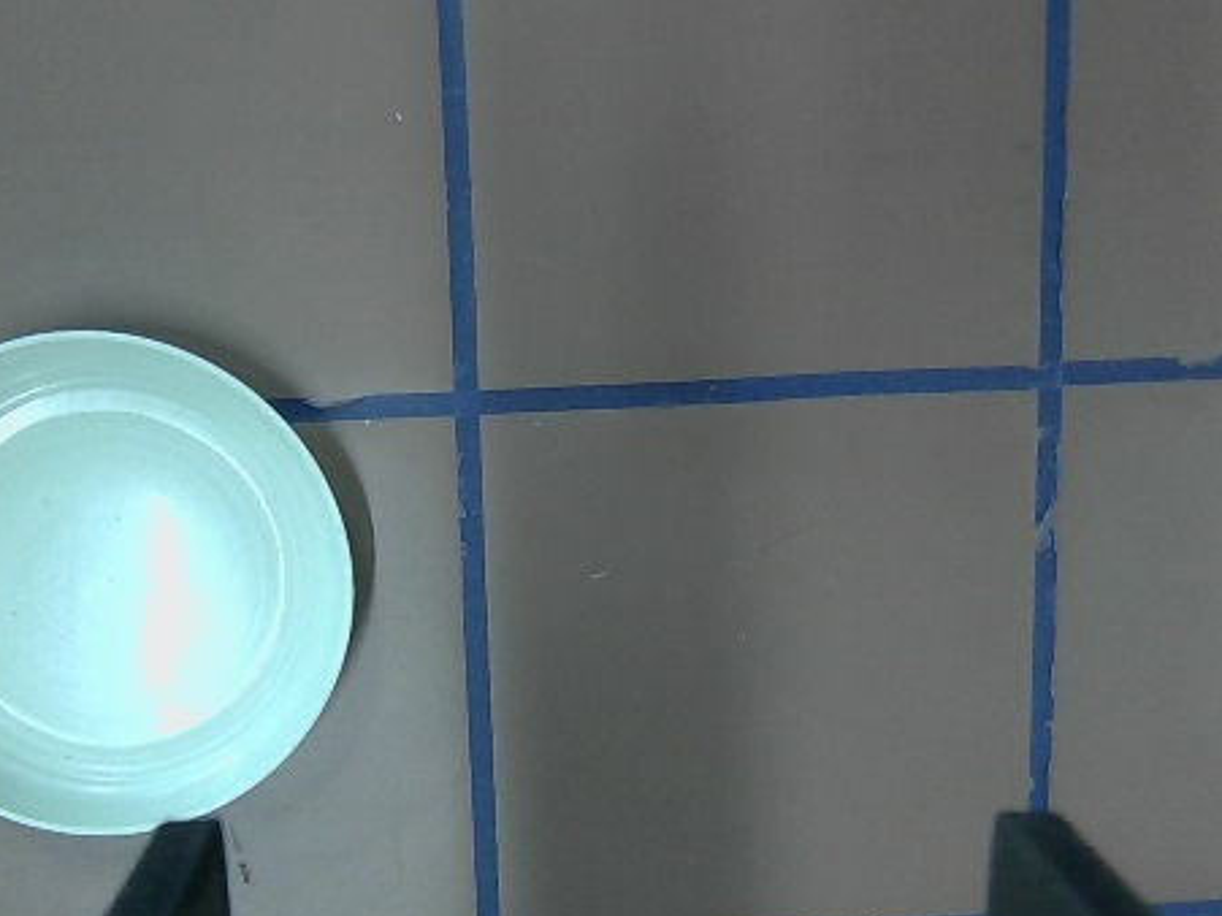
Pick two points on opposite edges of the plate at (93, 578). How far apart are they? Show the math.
Physical size ≈ 19.5 cm
Opposite edges: (92, 331), (92, 833)
Apparent size = 833 - 331 = 502 px
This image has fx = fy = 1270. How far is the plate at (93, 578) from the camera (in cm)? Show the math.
Depth = focal length · physical size / apparent size = 1270 · 19.5 / 502 = 49.3 cm
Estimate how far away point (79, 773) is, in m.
0.508
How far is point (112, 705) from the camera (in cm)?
51.1
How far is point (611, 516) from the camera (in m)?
0.518
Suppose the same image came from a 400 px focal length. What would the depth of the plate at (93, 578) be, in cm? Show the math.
Depth = focal length · physical size / apparent size = 400 · 19.5 / 502 = 15.5 cm
